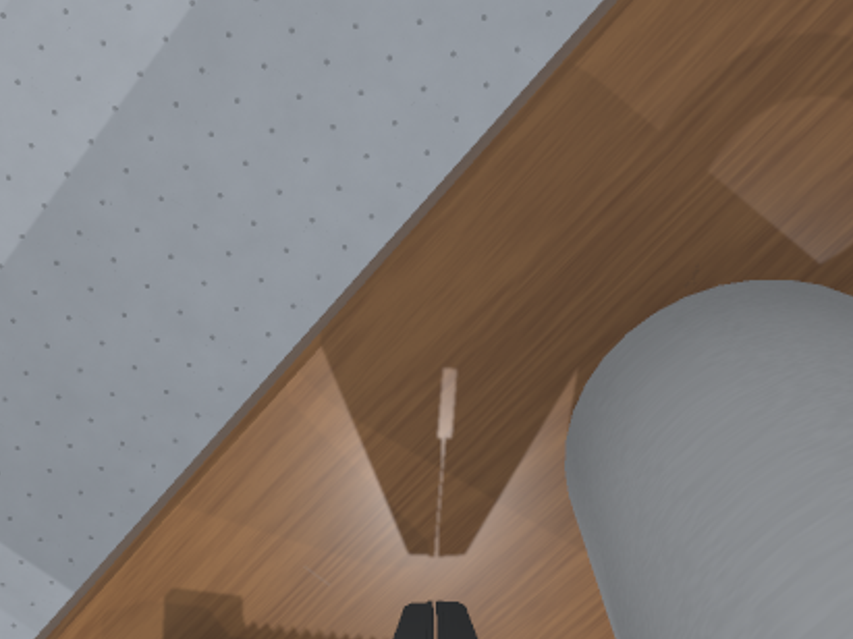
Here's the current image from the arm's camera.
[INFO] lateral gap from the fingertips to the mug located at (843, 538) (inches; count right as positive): +1.7
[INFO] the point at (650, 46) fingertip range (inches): 5.0
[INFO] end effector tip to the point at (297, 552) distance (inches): 1.4
